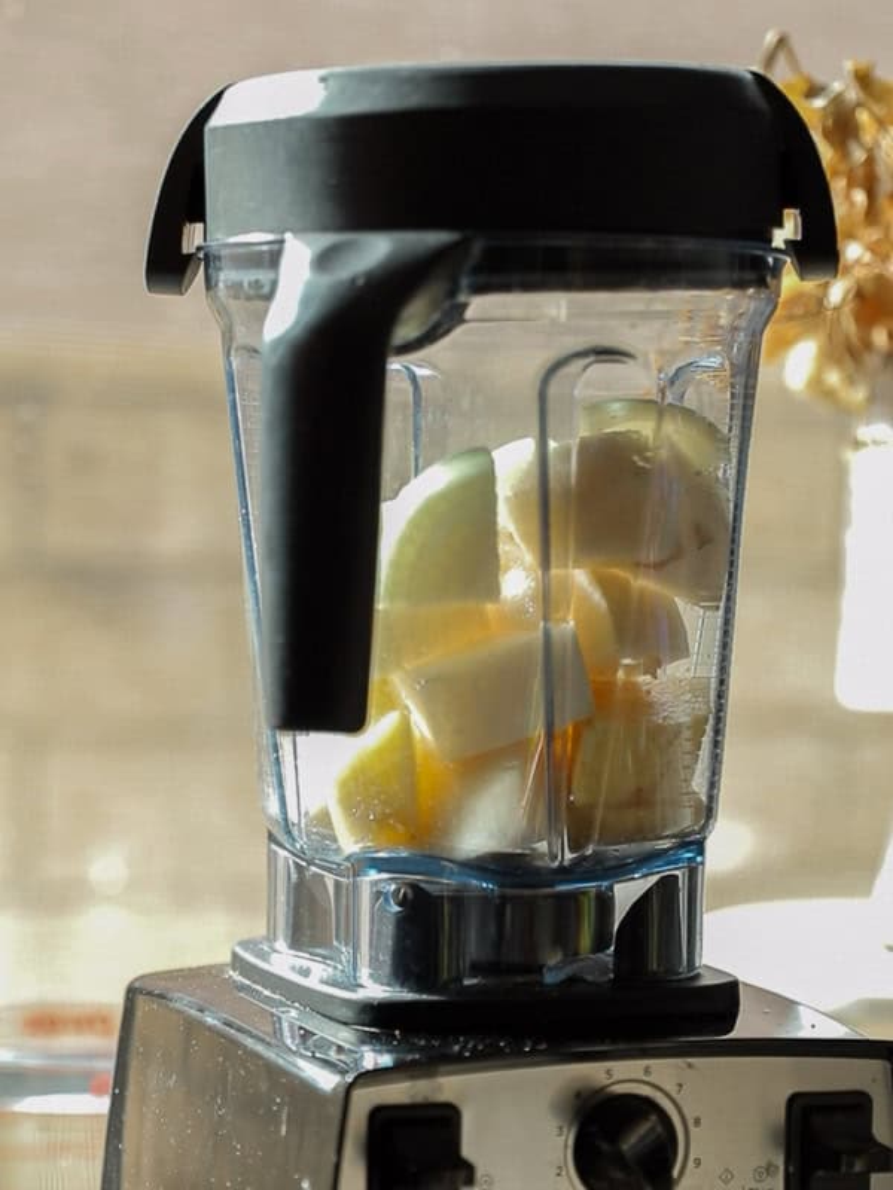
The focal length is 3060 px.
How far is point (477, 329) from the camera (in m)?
0.925
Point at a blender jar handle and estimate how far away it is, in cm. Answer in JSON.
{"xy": [331, 455], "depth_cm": 85.3}
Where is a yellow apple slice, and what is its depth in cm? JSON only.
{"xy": [496, 692], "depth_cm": 93.1}
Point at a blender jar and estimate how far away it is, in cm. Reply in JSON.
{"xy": [490, 505], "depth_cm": 92.8}
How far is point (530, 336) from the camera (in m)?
0.933
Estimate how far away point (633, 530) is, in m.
0.942
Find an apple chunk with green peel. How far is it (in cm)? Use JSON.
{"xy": [621, 509], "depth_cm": 94.0}
